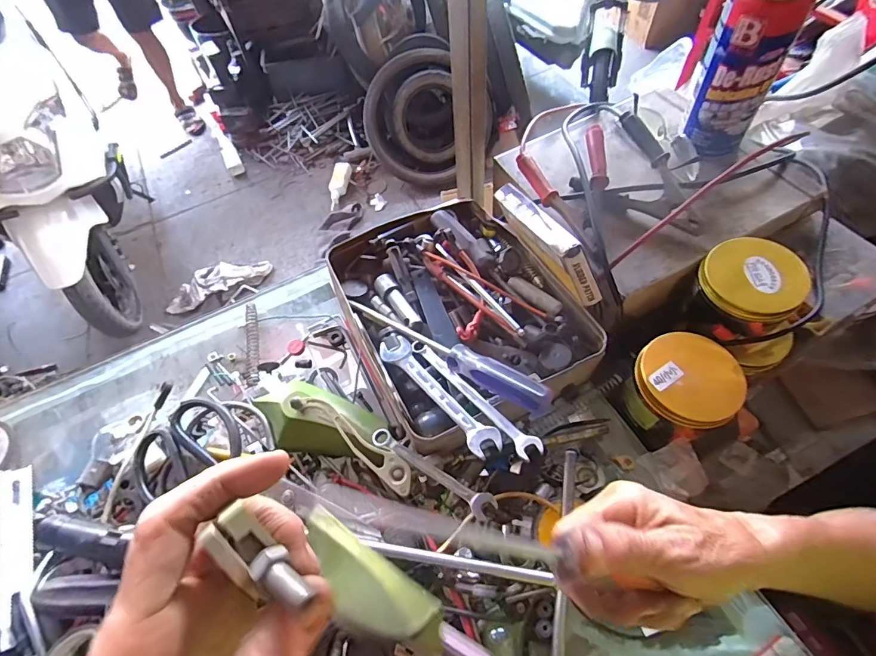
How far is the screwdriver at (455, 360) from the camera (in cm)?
40.0
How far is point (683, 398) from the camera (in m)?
0.365
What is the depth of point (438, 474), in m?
0.359
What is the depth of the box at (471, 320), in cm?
43.5
